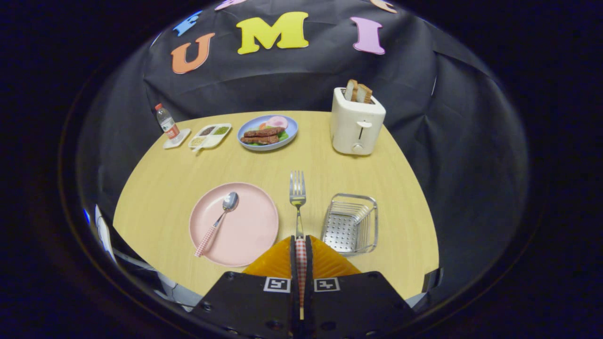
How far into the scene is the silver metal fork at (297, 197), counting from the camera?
around 19.0cm
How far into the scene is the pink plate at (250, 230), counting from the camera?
around 26.8cm
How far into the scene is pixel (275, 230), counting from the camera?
around 26.2cm
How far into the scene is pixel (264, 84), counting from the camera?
around 58.0cm
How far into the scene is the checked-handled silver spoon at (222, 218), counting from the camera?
around 27.7cm
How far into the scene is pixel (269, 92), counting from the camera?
around 61.4cm
